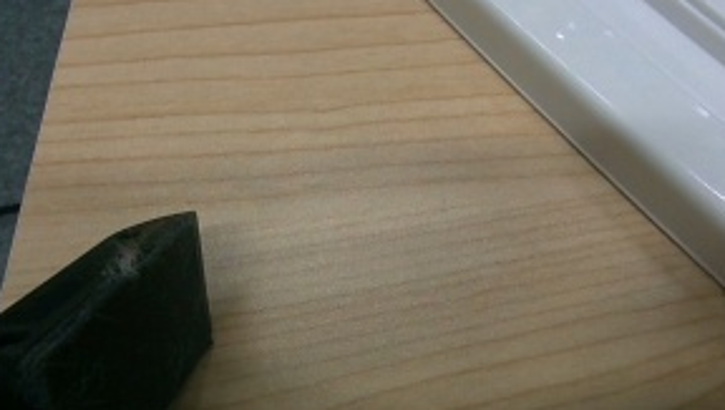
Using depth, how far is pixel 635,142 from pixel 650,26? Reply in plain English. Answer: The straight-line distance between pixel 635,142 and pixel 650,26 is 3.3 centimetres.
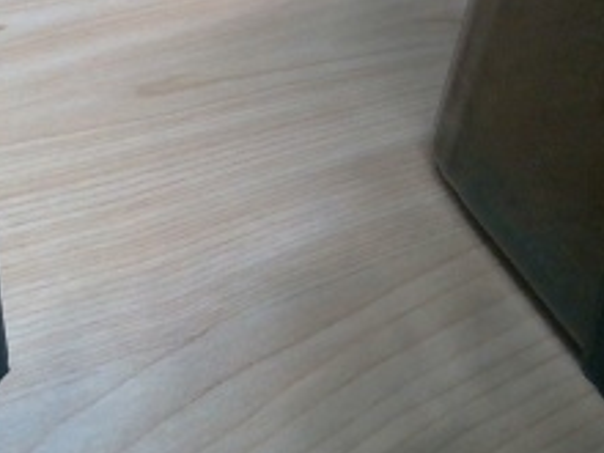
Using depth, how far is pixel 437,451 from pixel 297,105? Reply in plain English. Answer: The straight-line distance between pixel 437,451 and pixel 297,105 is 11.9 centimetres.
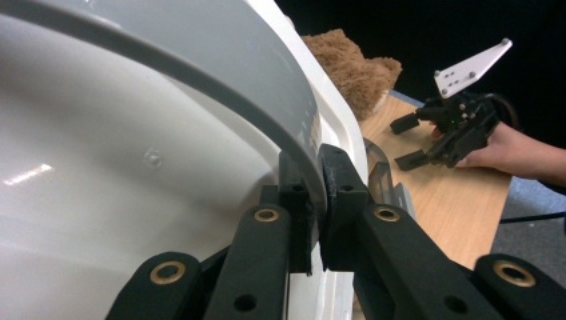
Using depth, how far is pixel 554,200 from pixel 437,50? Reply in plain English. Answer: The straight-line distance between pixel 554,200 and pixel 437,50 is 87.1 centimetres.
